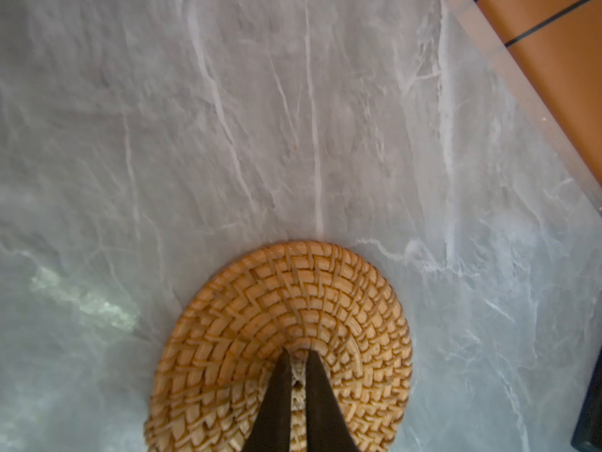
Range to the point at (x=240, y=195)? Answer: 3.8 inches
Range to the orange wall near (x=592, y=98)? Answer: 6.5 inches
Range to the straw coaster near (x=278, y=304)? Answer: 3.8 inches
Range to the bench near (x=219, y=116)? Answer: 3.6 inches
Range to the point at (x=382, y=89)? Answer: 4.5 inches
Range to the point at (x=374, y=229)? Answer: 4.5 inches
